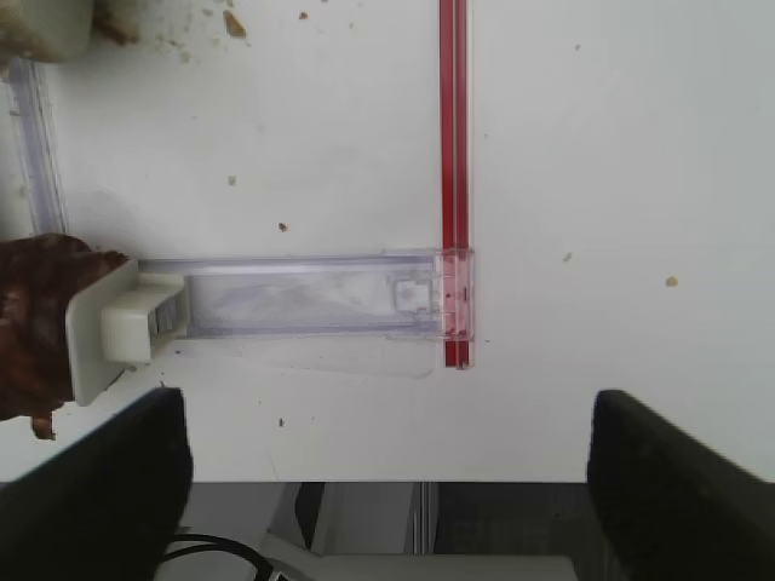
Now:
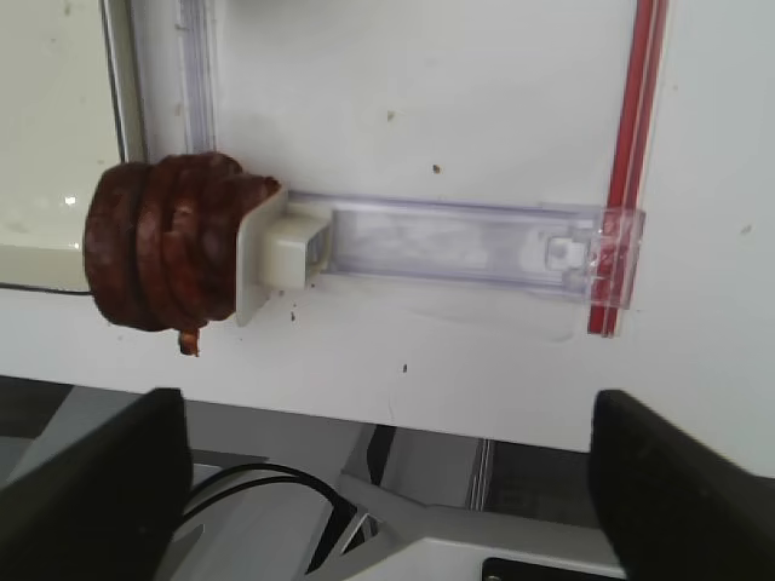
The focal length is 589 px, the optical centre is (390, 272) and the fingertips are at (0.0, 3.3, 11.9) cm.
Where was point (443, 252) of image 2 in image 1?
[300, 305]
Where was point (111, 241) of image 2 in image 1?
out of view
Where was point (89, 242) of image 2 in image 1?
out of view
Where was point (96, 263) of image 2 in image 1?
out of view
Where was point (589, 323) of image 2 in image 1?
[445, 358]
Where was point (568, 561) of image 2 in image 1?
out of view
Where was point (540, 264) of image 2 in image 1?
[391, 307]
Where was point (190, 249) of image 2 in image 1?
[21, 335]
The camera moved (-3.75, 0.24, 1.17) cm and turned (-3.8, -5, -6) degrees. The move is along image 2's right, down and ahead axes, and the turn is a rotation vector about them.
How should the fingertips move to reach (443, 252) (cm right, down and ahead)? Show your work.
In image 1: (300, 305)
Lens distortion: small
Without the rotation = (300, 305) rotated by (3.8, 5, 6) degrees = (351, 259)
Disparity in x = 351 − 443 = -92 px
Pixels from centre = 351 − 390 = -39 px
Depth = (focal length × move right − pixels from centre × move ahead) ÷ disparity = (589 × (-3.75) − (-39) × 1.17) ÷ (-92) = (-2208.75 − (-45.63)) ÷ (-92) = -2163.12 ÷ (-92) = 23.5 cm
Right of the camera = (x − centre x) × depth ÷ focal length = (443 − 390) × 23.5 ÷ 589 = 2.1 cm
Down from the camera = (y − centre y) × depth ÷ focal length = (252 − 272) × 23.5 ÷ 589 = -0.8 cm
Offset = (right, down, depth) − fingertips = (2.1, -0.8, 23.5) − (0.0, 3.3, 11.9) = (2.1, -4.1, 11.6) cm
Between the fingers? no
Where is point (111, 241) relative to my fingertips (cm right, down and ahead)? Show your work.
In image 1: out of view, so can't triangulate
Depth by eye ≈ 18.4 cm
Right of the camera = (x − centre x) × depth ÷ focal length = (111 − 390) × 18.4 ÷ 589 = -8.7 cm
Down from the camera = (y − centre y) × depth ÷ focal length = (241 − 272) × 18.4 ÷ 589 = -1.0 cm
Offset = (right, down, depth) − fingertips = (-8.7, -1.0, 18.4) − (0.0, 3.3, 11.9) = (-8.7, -4.3, 6.5) cm
Between the fingers? no
